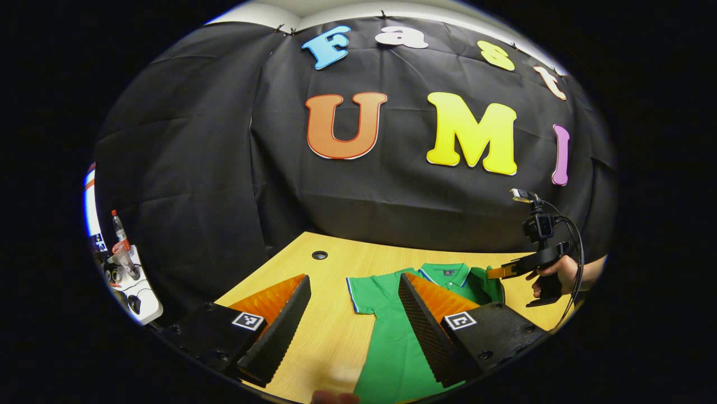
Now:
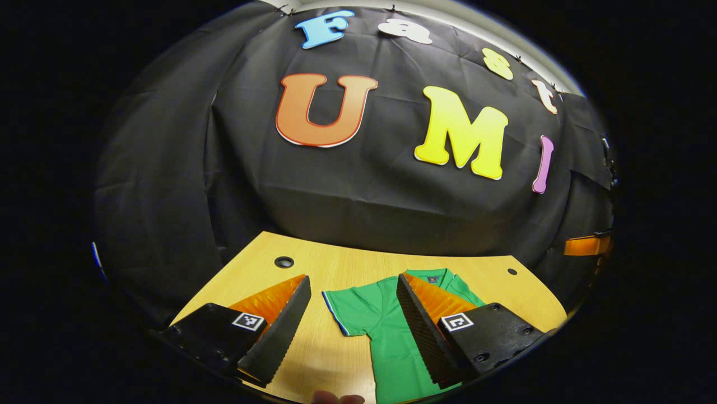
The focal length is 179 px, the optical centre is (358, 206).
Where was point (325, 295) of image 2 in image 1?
[348, 281]
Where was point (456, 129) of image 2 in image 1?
[463, 130]
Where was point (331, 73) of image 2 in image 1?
[345, 91]
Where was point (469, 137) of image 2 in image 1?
[477, 137]
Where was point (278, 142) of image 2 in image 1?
[312, 157]
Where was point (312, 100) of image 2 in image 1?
[334, 118]
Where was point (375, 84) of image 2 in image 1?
[385, 98]
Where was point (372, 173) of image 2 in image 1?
[391, 178]
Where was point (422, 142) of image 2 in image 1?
[433, 147]
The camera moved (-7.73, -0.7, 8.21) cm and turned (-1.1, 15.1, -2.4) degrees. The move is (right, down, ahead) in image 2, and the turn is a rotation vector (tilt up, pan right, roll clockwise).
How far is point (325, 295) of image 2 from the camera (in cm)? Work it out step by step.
Same point in image 1: (348, 281)
Lens distortion: too large to triangulate
Depth ≈ 33.4 cm
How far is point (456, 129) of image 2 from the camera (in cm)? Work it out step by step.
Same point in image 1: (463, 130)
Lens distortion: too large to triangulate
Depth ≈ 43.8 cm
